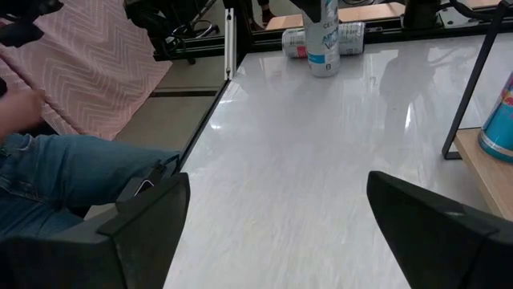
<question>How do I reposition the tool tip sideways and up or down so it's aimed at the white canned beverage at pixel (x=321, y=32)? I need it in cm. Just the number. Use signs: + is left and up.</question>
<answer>-10, +8</answer>
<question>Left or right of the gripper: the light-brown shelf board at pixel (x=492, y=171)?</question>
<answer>right</answer>
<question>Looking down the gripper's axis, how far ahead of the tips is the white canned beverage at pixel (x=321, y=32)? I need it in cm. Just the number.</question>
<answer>37</answer>
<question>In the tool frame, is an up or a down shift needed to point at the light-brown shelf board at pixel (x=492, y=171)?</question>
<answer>down</answer>
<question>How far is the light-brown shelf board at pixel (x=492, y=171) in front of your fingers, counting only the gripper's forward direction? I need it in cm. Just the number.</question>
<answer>13</answer>
